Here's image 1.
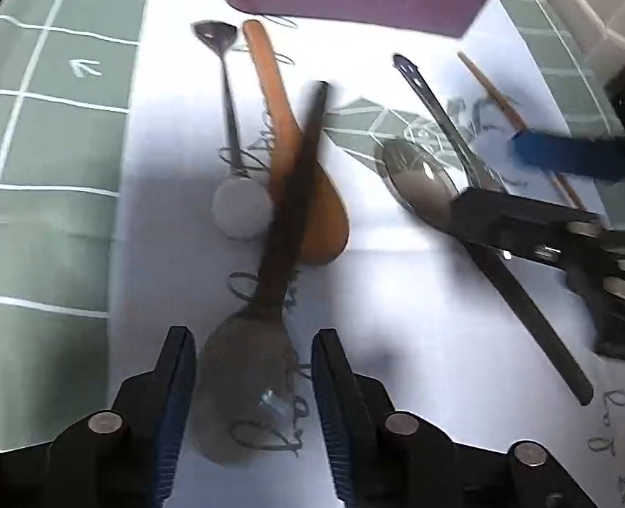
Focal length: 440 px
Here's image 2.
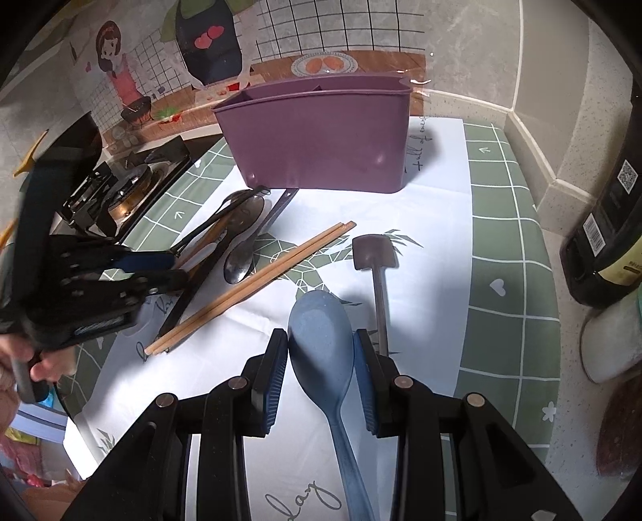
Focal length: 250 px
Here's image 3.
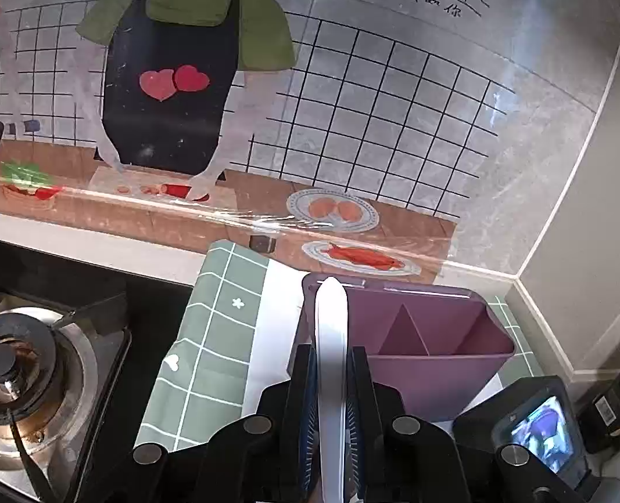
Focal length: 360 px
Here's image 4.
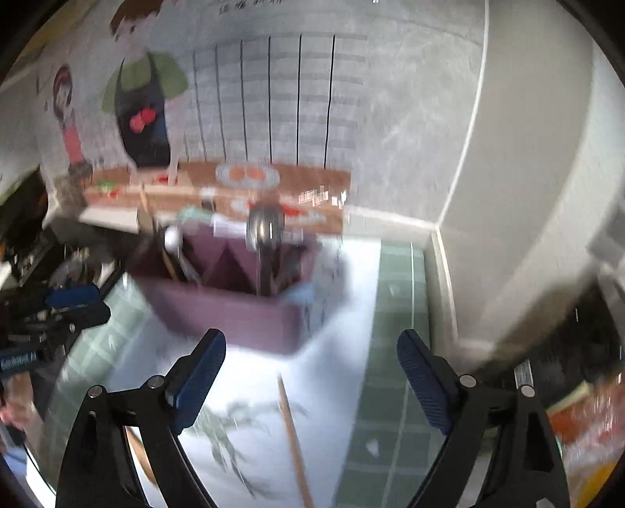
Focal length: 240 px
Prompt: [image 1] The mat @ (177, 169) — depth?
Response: Close to 16.7 centimetres.

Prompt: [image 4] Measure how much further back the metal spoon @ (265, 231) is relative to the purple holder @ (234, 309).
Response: The metal spoon @ (265, 231) is farther by 3.7 centimetres.

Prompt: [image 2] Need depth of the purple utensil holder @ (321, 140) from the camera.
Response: Its depth is about 19.7 centimetres.

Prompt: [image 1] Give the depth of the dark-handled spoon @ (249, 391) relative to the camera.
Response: About 14.2 centimetres from the camera.

